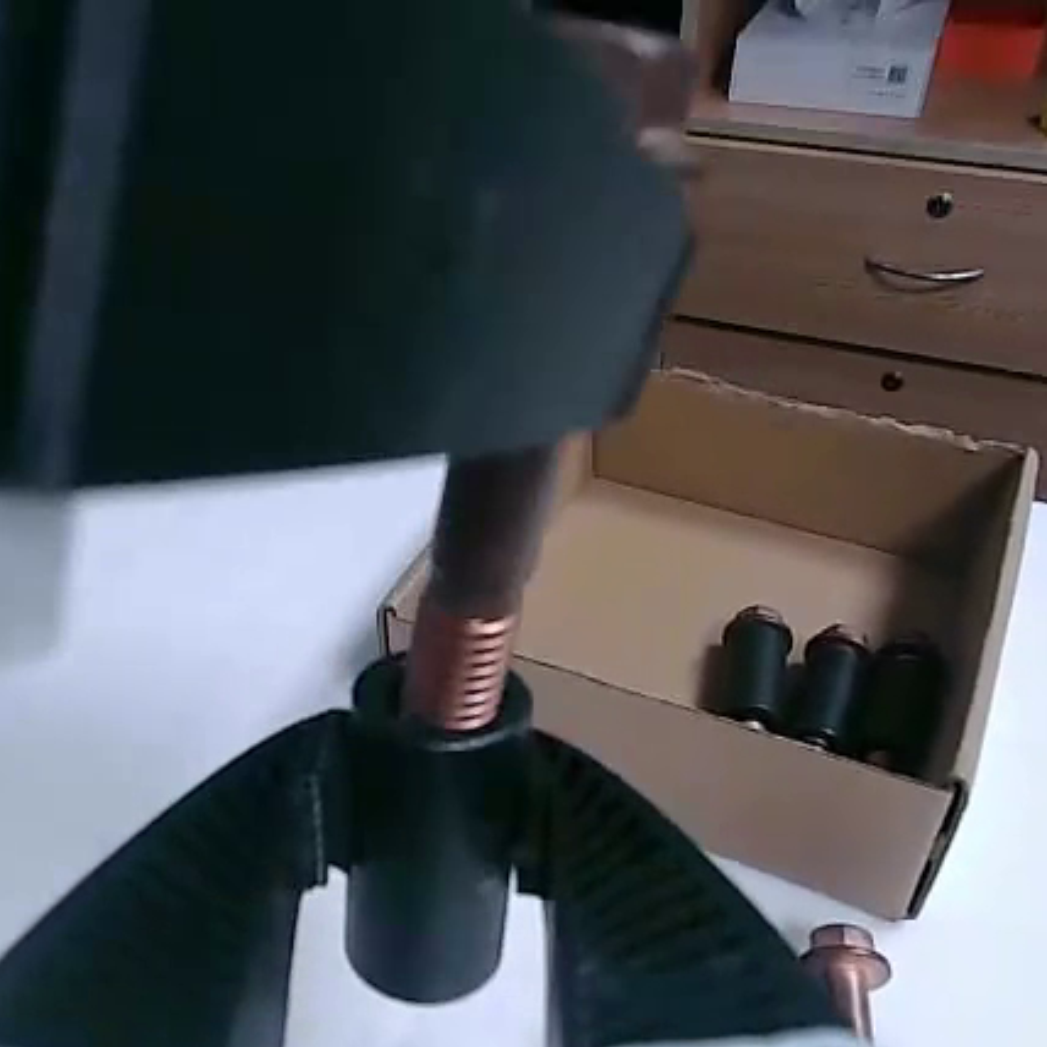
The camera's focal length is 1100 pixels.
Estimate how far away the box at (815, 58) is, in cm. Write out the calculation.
Physical size ≈ 18.4 cm
Opposite edges: (735, 58), (933, 58)
Apparent size = 933 - 735 = 198 px
Depth = focal length · physical size / apparent size = 1100 · 18.4 / 198 = 102.2 cm
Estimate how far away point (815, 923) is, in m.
0.28
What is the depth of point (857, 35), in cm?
107.3
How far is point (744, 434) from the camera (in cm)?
38.8
